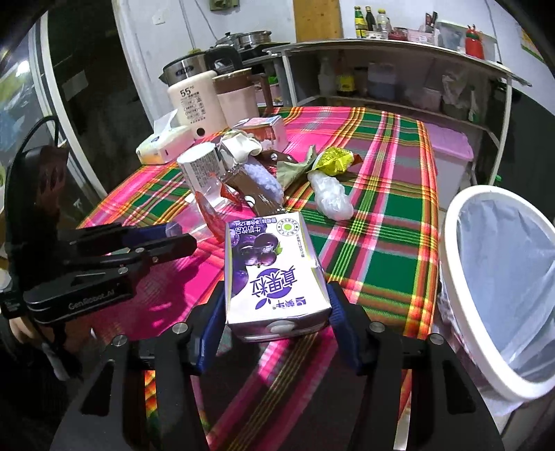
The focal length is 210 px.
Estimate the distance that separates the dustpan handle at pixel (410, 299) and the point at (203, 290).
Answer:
Not in the image.
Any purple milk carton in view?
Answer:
Yes.
